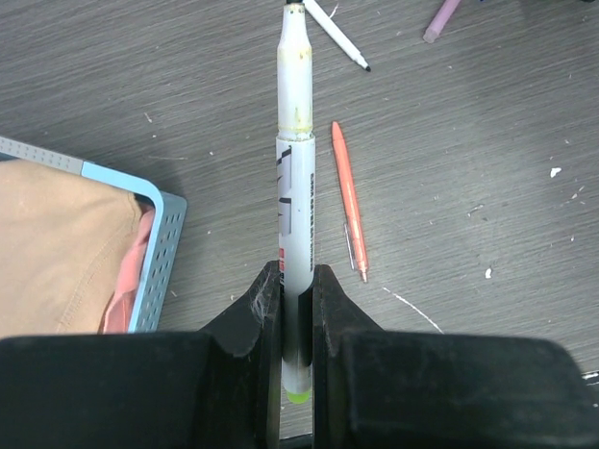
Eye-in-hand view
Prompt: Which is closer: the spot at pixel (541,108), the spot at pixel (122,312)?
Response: spot at pixel (122,312)

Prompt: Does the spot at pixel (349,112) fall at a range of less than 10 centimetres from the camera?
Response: No.

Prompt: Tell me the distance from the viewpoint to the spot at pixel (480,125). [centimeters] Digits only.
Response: 33.1

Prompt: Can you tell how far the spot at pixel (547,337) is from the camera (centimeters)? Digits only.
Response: 34.6

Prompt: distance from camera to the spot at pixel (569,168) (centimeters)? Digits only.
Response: 33.1

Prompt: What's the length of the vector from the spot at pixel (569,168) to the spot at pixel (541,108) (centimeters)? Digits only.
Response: 5.9

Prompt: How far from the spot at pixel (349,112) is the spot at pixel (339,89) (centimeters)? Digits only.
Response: 2.2

